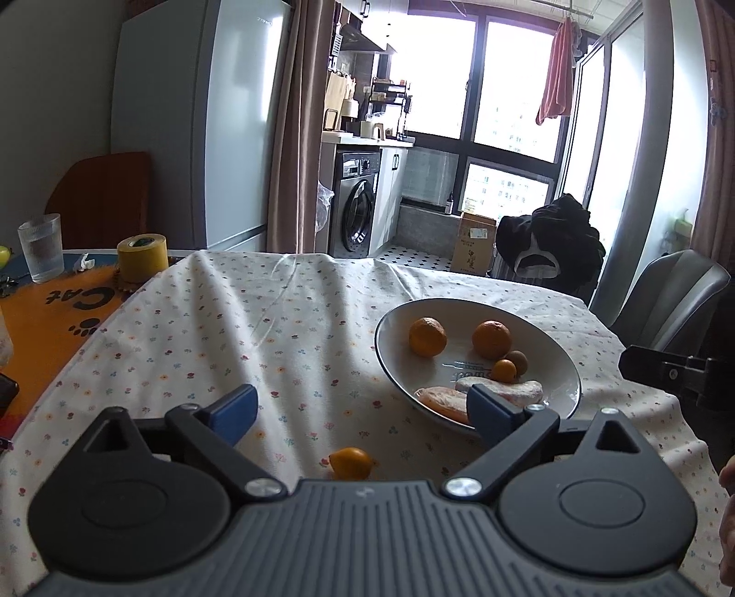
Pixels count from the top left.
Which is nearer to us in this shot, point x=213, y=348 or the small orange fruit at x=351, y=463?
small orange fruit at x=351, y=463
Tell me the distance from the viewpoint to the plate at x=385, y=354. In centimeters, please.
30.5
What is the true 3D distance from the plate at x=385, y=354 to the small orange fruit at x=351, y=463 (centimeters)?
11.5
